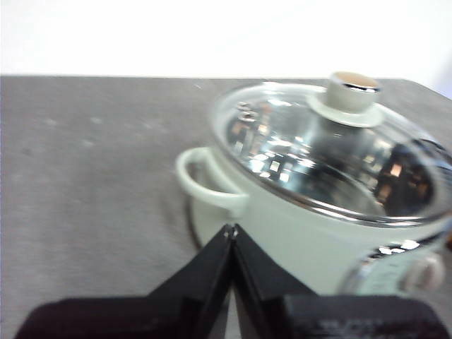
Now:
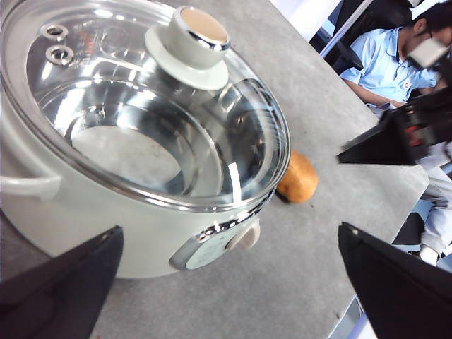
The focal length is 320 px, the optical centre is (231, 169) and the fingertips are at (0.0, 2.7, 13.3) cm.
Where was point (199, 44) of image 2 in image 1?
[353, 90]
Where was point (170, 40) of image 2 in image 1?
[328, 98]
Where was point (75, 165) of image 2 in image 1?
[261, 183]
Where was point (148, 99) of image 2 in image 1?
[308, 167]
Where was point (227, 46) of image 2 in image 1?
[379, 90]
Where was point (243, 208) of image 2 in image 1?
[413, 230]
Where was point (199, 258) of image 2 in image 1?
[369, 287]
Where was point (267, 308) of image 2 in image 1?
out of view
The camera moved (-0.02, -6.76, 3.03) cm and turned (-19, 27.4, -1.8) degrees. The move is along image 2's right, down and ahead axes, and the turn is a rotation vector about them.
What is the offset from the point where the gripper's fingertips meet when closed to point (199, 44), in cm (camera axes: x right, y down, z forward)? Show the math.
Match in image 1: (353, 90)
Lens distortion: small
Without the rotation = (353, 90) rotated by (19, -27.4, 1.8) degrees = (203, -27)
Parallax in y = -27 - 44 = -71 px
Pixels from centre = -27 - 169 = -196 px
Depth = (focal length * move down - pixels from centre * move ahead) / parallax = (320 * (-6.76) - (-196) * 3.03) / (-71) = (-2163.2 - (-593.88)) / (-71) = -1569.32 / (-71) = 22.1 cm
Right of the camera = (x - centre x) * depth / focal length = (199 - 231) * 22.1 / 320 = -2.2 cm
Down from the camera = (y - centre y) * depth / focal length = (44 - 169) * 22.1 / 320 = -8.6 cm
From the fingertips = (right, down, depth) - fingertips = (-2.2, -8.6, 22.1) - (0.0, 2.7, 13.3) = (-2.2, -11.3, 8.8) cm
Between the fingers? no
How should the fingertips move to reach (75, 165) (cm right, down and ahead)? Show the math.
Match in image 1: (261, 183)
Lens distortion: small
Without the rotation = (261, 183) rotated by (19, -27.4, 1.8) degrees = (99, 67)
Parallax in y = 67 - 165 = -98 px
Pixels from centre = 67 - 169 = -102 px
Depth = (focal length * move down - pixels from centre * move ahead) / parallax = (320 * (-6.76) - (-102) * 3.03) / (-98) = (-2163.2 - (-309.06)) / (-98) = -1854.14 / (-98) = 18.9 cm
Right of the camera = (x - centre x) * depth / focal length = (75 - 231) * 18.9 / 320 = -9.2 cm
Down from the camera = (y - centre y) * depth / focal length = (165 - 169) * 18.9 / 320 = -0.2 cm
From the fingertips = (right, down, depth) - fingertips = (-9.2, -0.2, 18.9) - (0.0, 2.7, 13.3) = (-9.2, -2.9, 5.6) cm
Between the fingers? no
